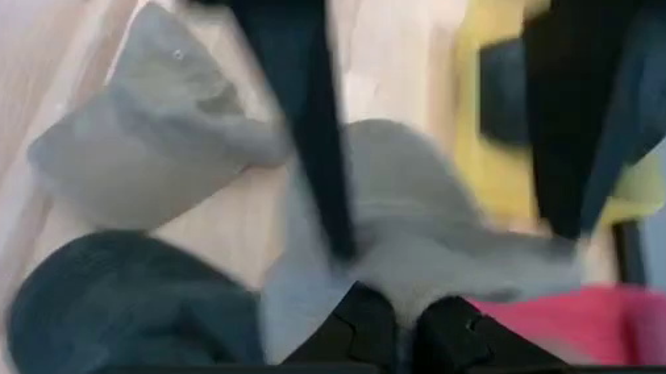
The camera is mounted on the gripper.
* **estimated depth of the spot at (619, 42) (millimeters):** 93
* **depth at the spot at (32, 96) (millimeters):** 430
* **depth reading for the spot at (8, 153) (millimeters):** 404
